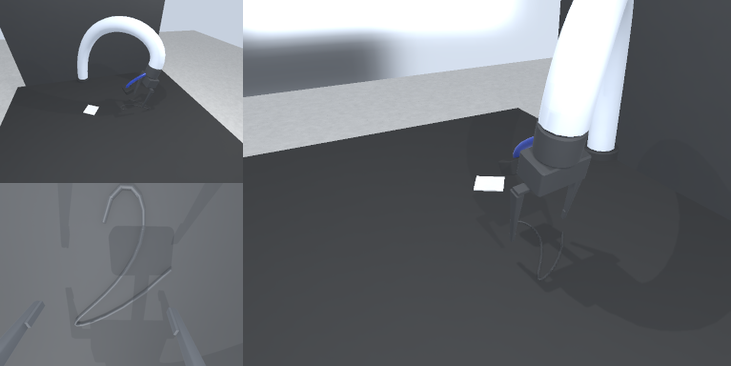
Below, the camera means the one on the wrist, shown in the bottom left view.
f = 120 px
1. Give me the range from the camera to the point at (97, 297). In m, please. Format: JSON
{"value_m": 0.141}
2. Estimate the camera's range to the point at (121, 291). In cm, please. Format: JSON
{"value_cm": 14.0}
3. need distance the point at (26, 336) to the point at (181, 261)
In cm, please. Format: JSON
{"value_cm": 21.6}
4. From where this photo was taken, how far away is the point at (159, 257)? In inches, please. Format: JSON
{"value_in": 5.0}
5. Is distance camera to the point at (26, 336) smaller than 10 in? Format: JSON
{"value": true}
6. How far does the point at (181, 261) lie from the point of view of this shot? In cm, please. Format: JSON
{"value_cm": 13.1}
